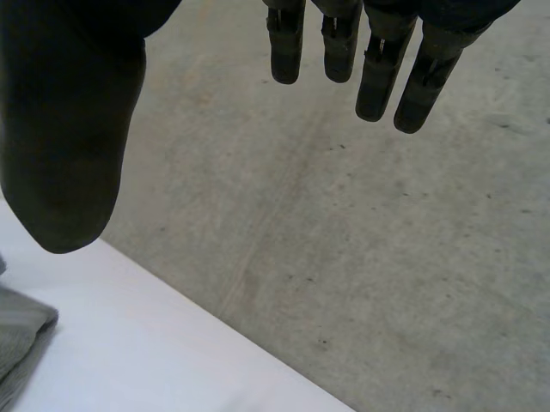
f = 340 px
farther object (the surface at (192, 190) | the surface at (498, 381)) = The surface at (192, 190)
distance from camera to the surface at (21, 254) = 24 in
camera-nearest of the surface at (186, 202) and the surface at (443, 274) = The surface at (443, 274)
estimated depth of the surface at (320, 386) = 25 in
